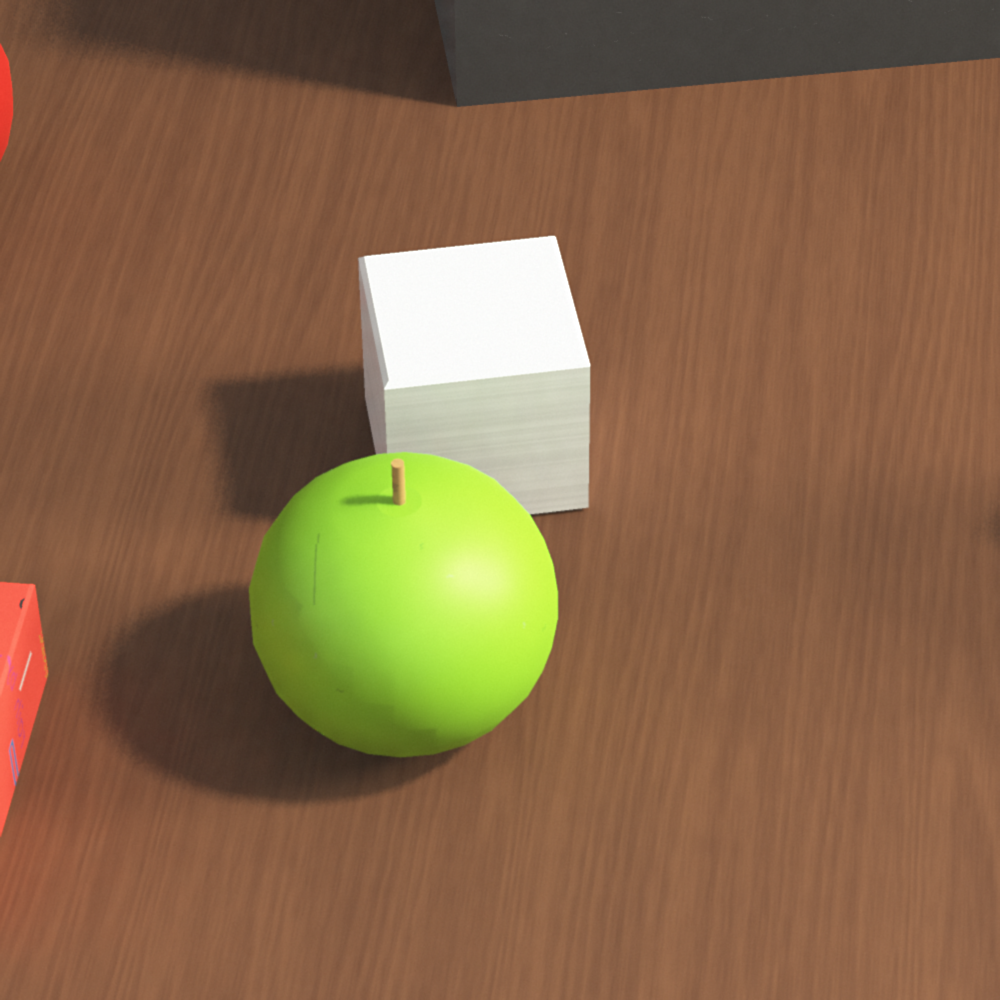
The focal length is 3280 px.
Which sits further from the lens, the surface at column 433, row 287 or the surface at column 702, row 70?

the surface at column 702, row 70

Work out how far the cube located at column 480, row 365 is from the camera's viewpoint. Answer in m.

0.686 metres

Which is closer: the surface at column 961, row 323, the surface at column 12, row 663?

the surface at column 12, row 663

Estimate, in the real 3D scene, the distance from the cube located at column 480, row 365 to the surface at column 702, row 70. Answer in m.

0.170 metres

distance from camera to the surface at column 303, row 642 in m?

0.633 metres

